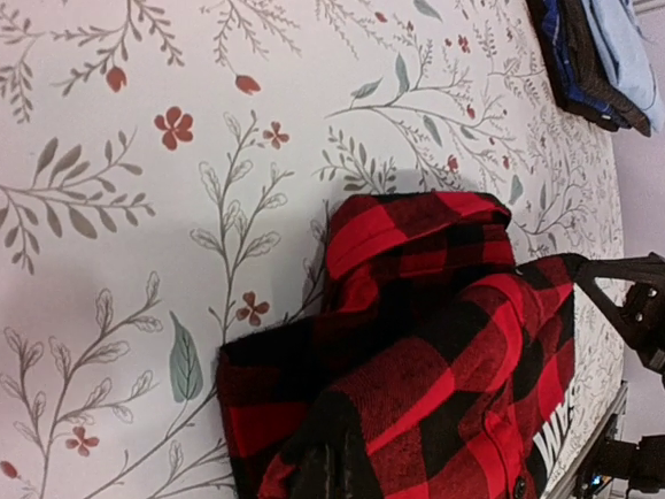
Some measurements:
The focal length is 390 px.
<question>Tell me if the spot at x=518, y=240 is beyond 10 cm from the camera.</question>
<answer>Yes</answer>
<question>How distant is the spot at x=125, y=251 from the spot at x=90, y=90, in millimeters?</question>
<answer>62</answer>
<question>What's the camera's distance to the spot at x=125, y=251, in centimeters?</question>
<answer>12.7</answer>
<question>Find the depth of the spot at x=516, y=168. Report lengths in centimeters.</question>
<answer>29.9</answer>
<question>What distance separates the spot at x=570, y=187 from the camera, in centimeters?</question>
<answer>38.6</answer>
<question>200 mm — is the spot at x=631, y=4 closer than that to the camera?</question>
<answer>No</answer>
